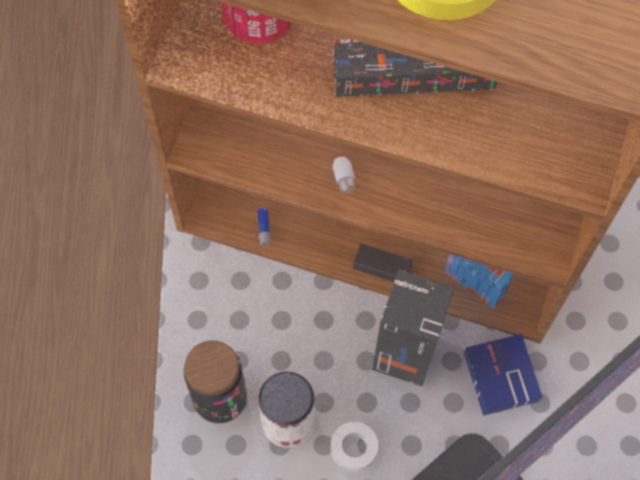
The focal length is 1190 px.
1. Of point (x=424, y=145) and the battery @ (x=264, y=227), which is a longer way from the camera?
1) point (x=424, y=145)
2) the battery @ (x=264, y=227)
2)
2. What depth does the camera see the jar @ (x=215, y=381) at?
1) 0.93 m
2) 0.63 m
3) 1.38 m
3)
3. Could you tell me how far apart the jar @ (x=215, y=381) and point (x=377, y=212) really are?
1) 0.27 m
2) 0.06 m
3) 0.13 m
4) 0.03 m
1)
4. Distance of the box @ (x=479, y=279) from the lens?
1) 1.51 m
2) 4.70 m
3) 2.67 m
1)
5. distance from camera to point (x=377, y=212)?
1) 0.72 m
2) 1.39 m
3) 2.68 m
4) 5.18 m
2)
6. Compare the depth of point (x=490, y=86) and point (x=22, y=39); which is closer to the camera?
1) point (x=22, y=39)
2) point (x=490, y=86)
2)
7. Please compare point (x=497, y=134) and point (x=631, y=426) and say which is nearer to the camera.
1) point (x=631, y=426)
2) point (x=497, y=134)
2)
